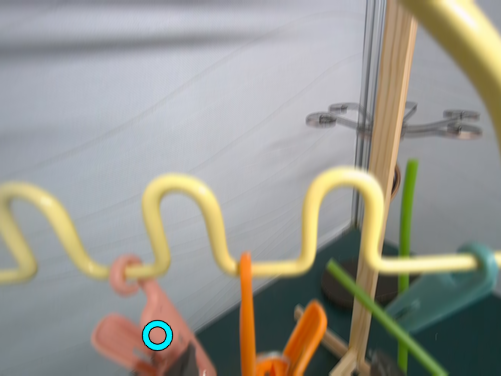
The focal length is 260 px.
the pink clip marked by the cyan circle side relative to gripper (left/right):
Left
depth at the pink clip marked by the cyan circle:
9.3 centimeters
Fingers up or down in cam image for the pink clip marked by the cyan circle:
Up
